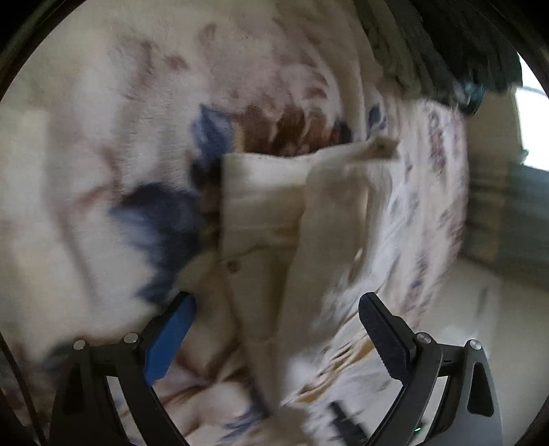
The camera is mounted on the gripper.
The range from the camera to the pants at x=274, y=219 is 0.118 m.
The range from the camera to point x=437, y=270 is 0.651 m.
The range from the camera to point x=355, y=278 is 0.094 m.
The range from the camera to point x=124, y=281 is 0.086 m.
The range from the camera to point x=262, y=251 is 0.120 m.
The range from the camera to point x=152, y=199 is 0.090 m.
